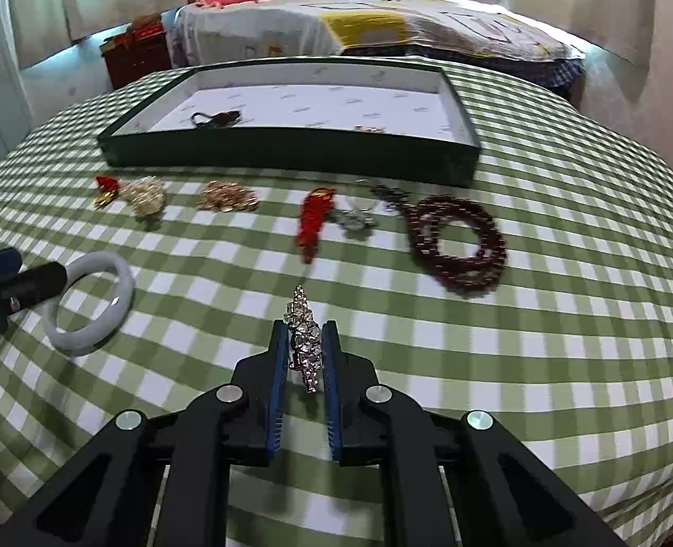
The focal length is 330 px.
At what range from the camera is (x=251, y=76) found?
1.194 feet

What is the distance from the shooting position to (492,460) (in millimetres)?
57

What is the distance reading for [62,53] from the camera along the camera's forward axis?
51.59 inches

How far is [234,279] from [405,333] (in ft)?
0.306

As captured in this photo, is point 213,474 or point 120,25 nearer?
point 213,474

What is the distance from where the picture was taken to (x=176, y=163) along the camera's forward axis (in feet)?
0.802

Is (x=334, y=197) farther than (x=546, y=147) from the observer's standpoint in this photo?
No

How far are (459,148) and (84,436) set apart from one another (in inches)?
10.86

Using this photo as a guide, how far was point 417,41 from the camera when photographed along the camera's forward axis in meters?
0.631

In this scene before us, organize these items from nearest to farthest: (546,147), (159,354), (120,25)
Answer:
(159,354) → (546,147) → (120,25)

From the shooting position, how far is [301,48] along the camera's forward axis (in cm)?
60.5

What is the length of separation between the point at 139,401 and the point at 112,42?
2.365m

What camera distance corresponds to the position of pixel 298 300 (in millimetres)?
137

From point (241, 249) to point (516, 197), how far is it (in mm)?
202

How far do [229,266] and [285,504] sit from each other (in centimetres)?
12.6

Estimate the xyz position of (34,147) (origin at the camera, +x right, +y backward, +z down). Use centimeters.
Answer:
(-49.3, -33.3, -20.0)

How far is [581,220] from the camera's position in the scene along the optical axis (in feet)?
0.675

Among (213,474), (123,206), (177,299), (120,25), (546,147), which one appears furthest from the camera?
(120,25)

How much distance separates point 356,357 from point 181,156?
0.228 m

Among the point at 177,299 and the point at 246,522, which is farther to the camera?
the point at 177,299

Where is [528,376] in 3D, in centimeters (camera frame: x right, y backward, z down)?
(9.3, -13.3, 5.1)

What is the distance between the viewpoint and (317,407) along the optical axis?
127 millimetres

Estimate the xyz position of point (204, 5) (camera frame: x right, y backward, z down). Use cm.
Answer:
(-83.6, -149.7, -178.7)
